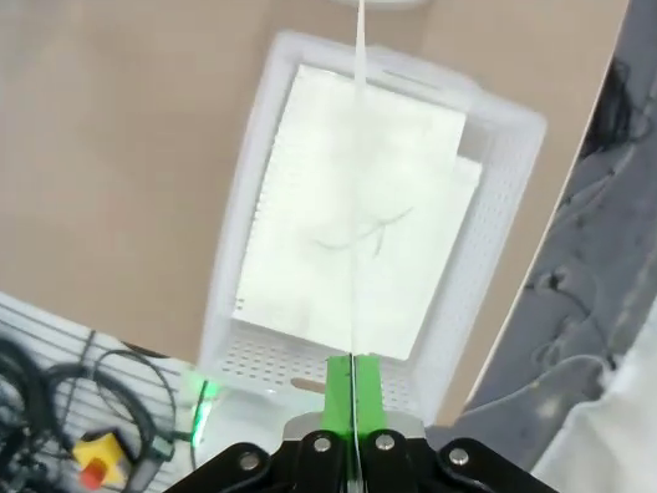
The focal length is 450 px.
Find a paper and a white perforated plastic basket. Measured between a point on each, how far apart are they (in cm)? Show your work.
Paper: at (414, 189), depth: about 39.8 cm
White perforated plastic basket: at (249, 357), depth: about 39.2 cm
Gap across the image: about 21.3 cm
Depth gap = 39.8 - 39.2 = 0.6 cm
Straight-line distance = sqrt(gap across the image^2 + depth gap^2) = sqrt(21.3^2 + 0.6^2) = 21.3 cm
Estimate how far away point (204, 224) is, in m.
0.387
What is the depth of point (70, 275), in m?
0.382
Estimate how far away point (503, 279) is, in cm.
43.9
